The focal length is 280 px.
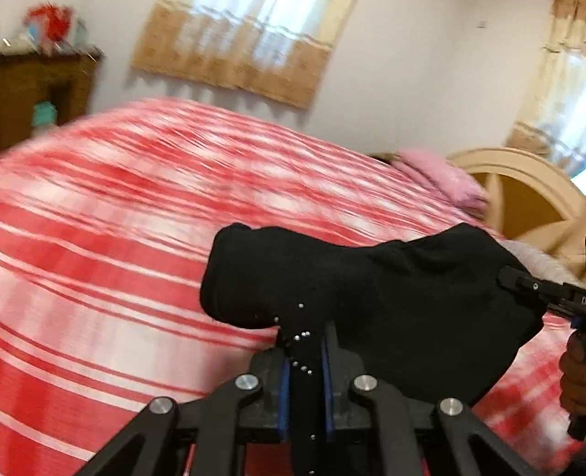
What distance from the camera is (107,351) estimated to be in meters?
0.147

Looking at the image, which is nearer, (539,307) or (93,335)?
(93,335)

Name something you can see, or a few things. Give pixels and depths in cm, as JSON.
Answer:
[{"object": "red plaid bed", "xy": [85, 265], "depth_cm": 19.6}, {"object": "headboard", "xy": [519, 183], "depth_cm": 120.0}]

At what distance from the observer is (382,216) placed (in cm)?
64.0

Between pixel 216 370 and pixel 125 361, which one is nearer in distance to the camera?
pixel 125 361

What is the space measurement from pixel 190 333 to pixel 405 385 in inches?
6.15

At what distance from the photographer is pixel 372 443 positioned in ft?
0.183

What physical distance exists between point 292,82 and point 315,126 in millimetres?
440

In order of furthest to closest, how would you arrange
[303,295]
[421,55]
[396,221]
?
[421,55] → [396,221] → [303,295]

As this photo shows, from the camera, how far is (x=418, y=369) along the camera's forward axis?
0.469 feet

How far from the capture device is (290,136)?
1.136 m

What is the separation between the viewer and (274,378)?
0.084 m

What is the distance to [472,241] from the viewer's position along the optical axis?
0.230 meters

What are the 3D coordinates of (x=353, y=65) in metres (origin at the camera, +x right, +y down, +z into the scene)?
(0.486, -1.463, 1.991)

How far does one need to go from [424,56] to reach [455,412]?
9.281ft

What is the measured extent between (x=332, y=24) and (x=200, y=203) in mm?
2197

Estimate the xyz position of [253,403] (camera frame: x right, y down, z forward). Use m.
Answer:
(-0.012, 0.049, 0.072)

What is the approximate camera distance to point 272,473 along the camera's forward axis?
0.404 feet
